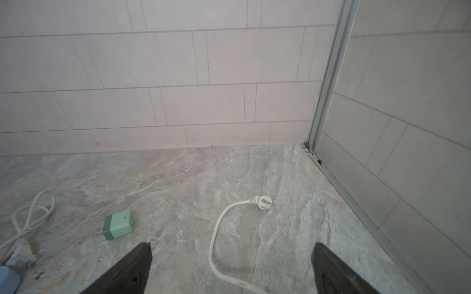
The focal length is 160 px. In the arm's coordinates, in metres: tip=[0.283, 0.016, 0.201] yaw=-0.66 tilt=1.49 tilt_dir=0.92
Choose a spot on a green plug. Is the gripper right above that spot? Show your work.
Green plug: pixel (118, 222)
Going straight down, the gripper lands: below the picture
Offset right in the picture ≈ -0.215 m
Offset up in the picture ≈ 0.162 m
Picture right, in the arm's axes = (cos(yaw), sin(yaw)) = (cos(-0.66), sin(-0.66)) = (0.790, -0.613)
Picture up, in the arm's axes = (-sin(yaw), cos(yaw)) = (0.613, 0.790)
Move = offset right · picture right + offset up · picture up = -0.215 · (0.790, -0.613) + 0.162 · (0.613, 0.790) = (-0.071, 0.260) m
New position = tip + move = (0.283, 0.016) + (-0.071, 0.260) = (0.212, 0.276) m
Length of the move = √((-0.071)² + 0.260²) = 0.270 m
Lined up (within 0.02 m)? 0.270 ≥ 0.02, so no
